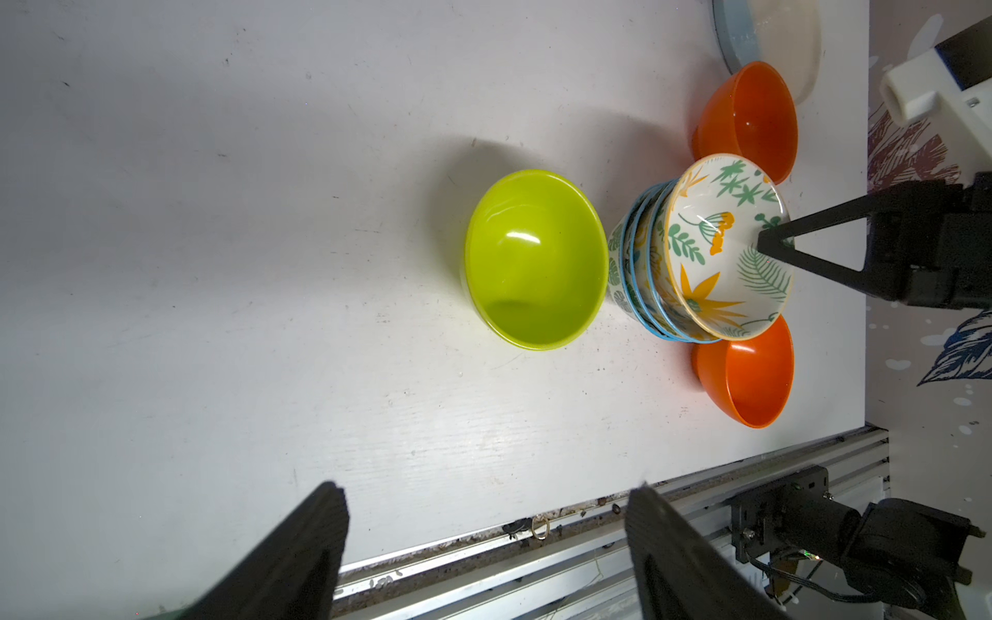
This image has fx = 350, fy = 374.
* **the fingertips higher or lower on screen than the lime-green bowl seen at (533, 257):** lower
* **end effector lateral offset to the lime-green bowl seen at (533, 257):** 3.4 centimetres to the right
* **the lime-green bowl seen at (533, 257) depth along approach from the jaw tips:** 19.6 centimetres
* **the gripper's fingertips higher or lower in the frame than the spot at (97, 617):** higher
